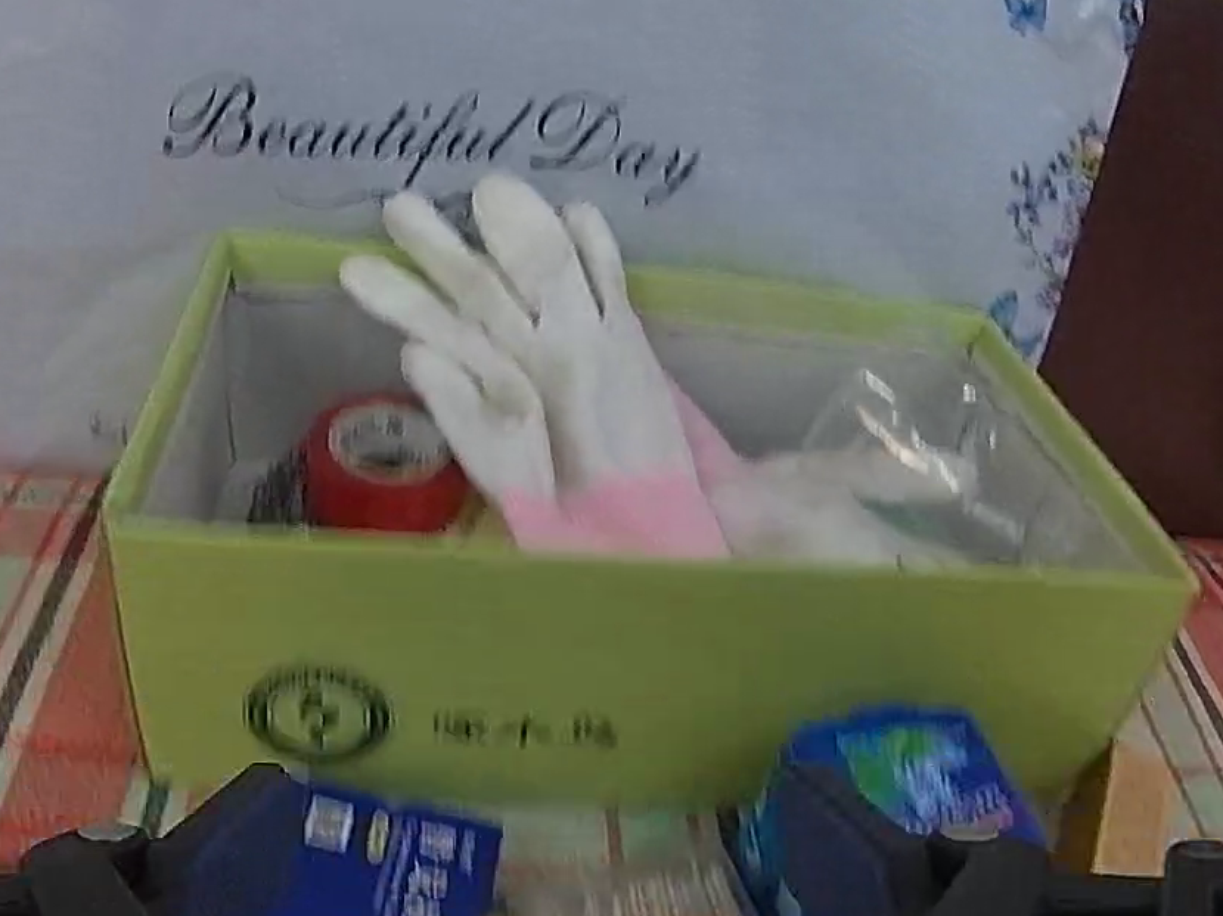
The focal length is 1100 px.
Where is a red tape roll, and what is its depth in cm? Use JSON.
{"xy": [390, 460], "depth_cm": 30.2}
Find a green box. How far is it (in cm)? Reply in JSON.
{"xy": [638, 636], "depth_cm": 24.6}
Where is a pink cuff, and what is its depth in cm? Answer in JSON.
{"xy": [627, 518], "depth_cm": 29.4}
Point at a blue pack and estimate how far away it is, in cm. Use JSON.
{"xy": [905, 783], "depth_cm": 23.5}
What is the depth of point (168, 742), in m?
0.26
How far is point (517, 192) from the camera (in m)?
0.34
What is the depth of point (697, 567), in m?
0.23
